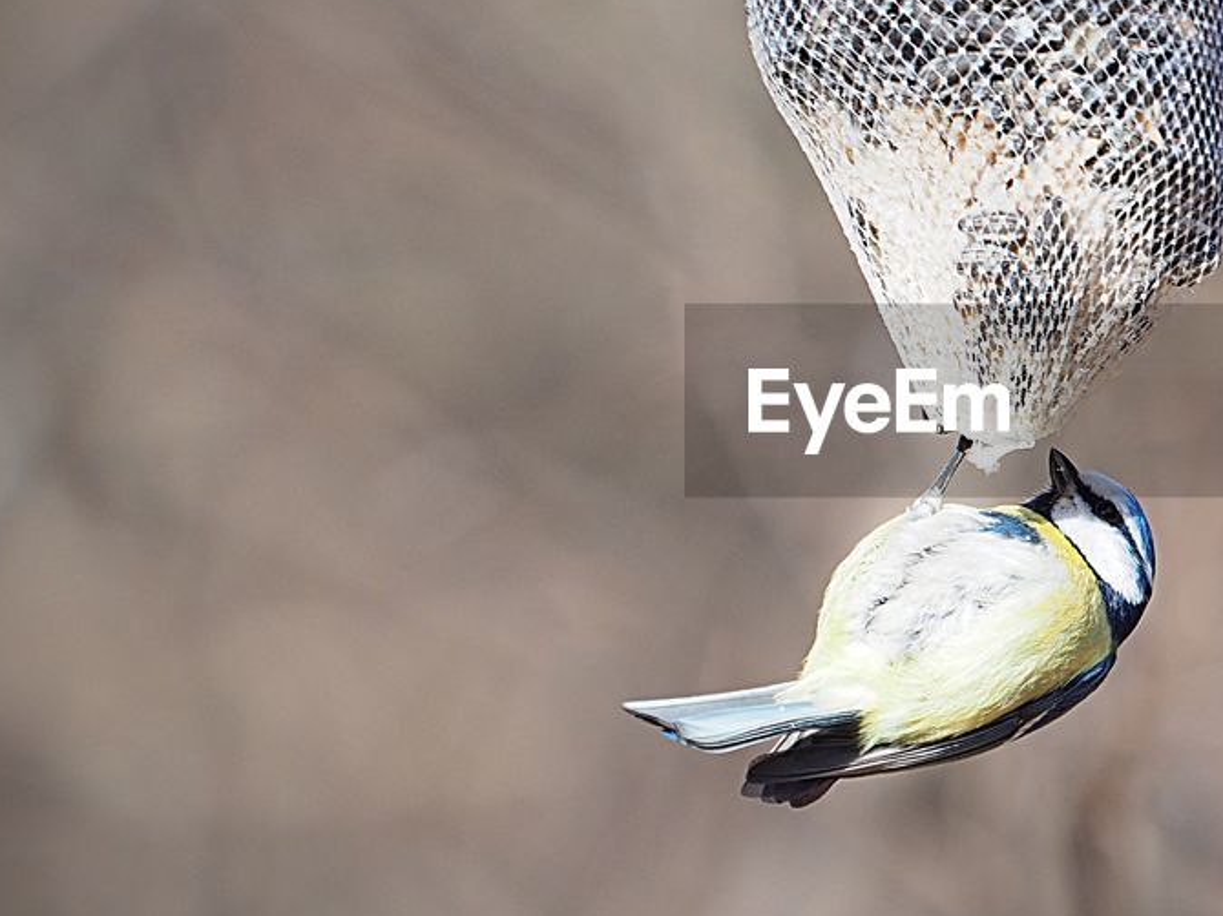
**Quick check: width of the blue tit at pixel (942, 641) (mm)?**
45

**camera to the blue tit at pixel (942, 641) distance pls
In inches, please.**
22.7

